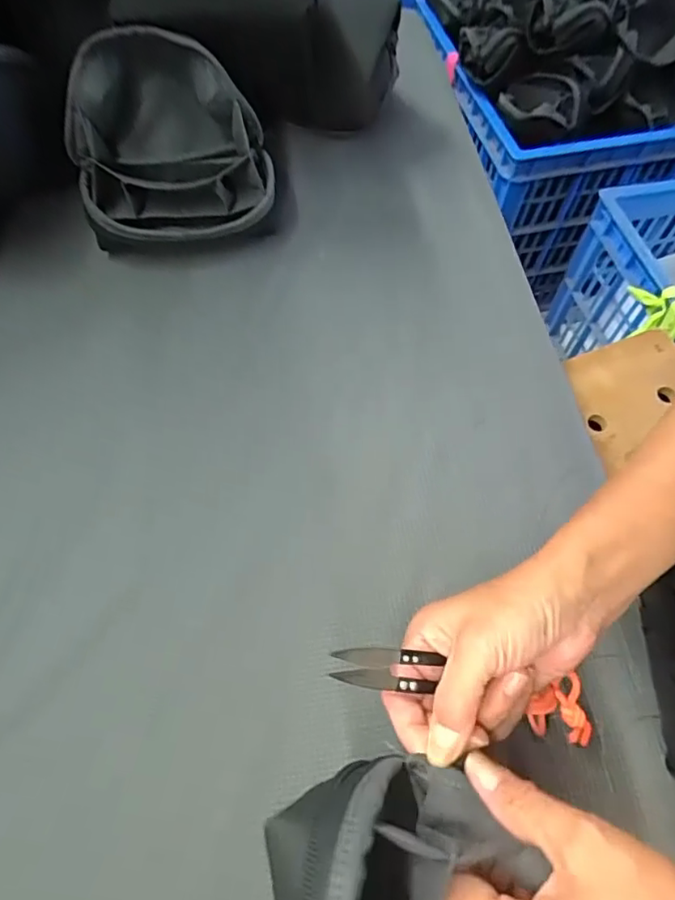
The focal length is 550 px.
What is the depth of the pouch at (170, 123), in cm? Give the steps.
Opposite edges: (160, 28), (160, 244)
Real size ~ 19.0 cm
Size in pixels = 244 - 28 = 216 px
Distance from the camera = focal length * real size / size in pixels = 550 * 19.0 / 216 = 48.4 cm
